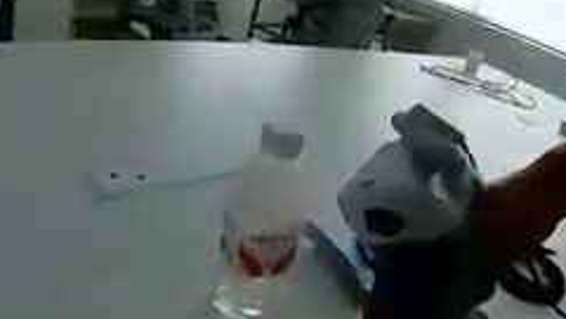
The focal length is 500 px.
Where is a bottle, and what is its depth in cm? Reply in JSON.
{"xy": [262, 211], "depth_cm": 35.1}
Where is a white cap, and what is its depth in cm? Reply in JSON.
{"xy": [279, 142], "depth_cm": 34.1}
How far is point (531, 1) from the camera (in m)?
2.514
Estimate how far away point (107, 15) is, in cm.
409.4
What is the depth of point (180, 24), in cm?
300.9
